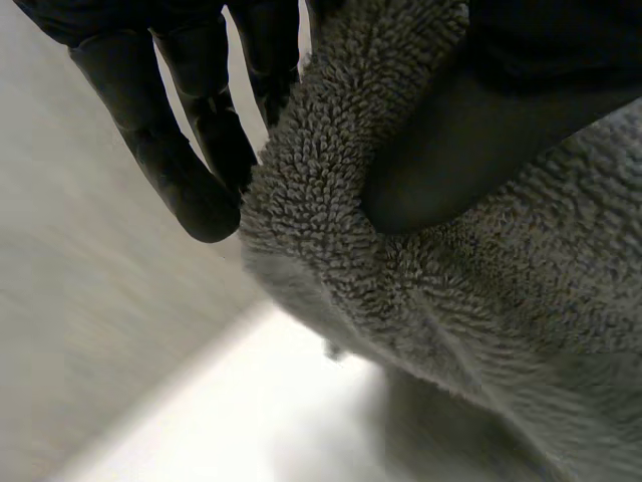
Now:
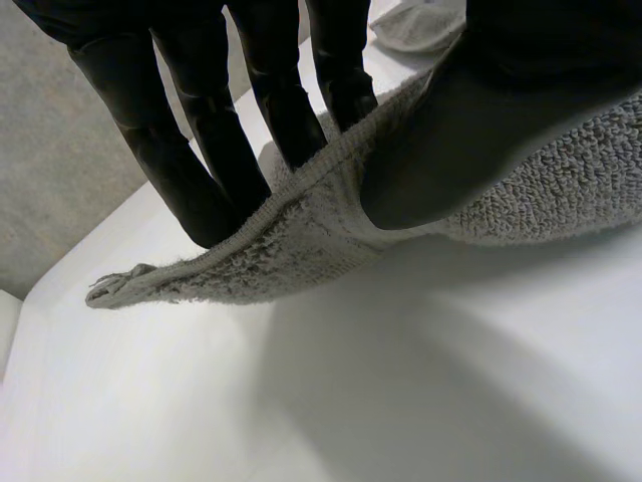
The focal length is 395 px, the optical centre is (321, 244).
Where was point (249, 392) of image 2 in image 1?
out of view
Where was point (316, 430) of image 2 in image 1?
out of view
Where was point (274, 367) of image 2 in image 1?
out of view
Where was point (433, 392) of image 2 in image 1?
out of view
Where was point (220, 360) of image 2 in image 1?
out of view
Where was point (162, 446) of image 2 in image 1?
out of view
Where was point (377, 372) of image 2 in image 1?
out of view
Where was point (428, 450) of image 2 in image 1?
out of view
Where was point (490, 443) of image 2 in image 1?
out of view
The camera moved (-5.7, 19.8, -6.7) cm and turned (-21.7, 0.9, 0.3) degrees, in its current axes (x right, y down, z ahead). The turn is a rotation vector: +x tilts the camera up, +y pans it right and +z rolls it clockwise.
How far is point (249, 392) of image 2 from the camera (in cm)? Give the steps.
In image 1: out of view, so can't triangulate
Depth ~ 21.2 cm
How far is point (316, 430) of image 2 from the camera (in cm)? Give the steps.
In image 1: out of view, so can't triangulate
Depth ~ 17.6 cm
